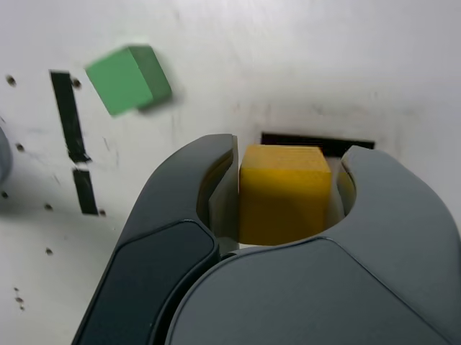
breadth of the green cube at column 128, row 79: 0.052 meters
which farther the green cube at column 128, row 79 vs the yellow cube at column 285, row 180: The green cube
